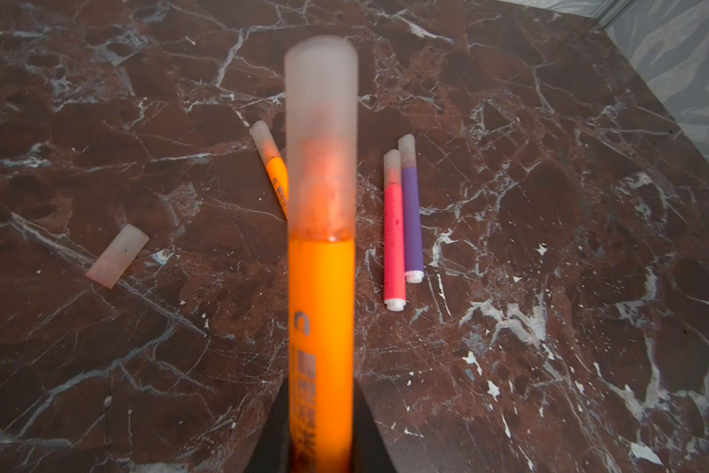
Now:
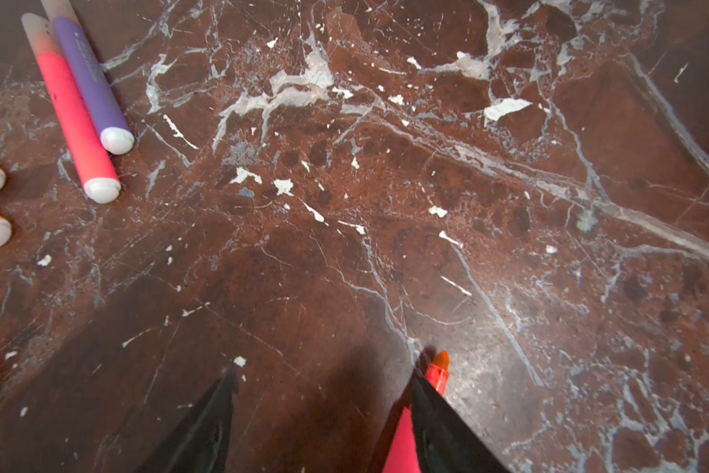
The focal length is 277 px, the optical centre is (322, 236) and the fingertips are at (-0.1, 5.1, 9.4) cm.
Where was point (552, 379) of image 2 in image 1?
out of view
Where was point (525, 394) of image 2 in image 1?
out of view
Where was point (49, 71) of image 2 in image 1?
[398, 199]
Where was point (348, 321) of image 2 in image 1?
out of view
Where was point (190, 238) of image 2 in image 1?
[426, 377]
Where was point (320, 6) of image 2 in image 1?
[552, 278]
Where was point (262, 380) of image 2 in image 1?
out of view
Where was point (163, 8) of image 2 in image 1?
[460, 197]
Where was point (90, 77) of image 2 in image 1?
[417, 221]
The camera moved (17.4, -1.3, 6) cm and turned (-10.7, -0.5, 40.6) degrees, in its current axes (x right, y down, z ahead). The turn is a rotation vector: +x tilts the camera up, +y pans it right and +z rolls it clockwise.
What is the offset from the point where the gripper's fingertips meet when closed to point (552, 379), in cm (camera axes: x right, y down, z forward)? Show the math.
Match in image 1: out of view, so can't triangulate
Depth by eye ≈ 12.0 cm
Right of the camera ≈ 10.0 cm
Down from the camera ≈ 5.8 cm
Offset = (right, down, depth) - fingertips = (10.0, 5.8, 12.0) - (-0.1, 5.1, 9.4) = (10.1, 0.7, 2.6) cm
Between the fingers? no
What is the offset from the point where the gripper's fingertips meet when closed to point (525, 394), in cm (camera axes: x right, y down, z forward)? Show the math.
Match in image 1: out of view, so can't triangulate
Depth by eye ≈ 11.8 cm
Right of the camera ≈ 8.7 cm
Down from the camera ≈ 6.3 cm
Offset = (right, down, depth) - fingertips = (8.7, 6.3, 11.8) - (-0.1, 5.1, 9.4) = (8.8, 1.2, 2.4) cm
Between the fingers? no
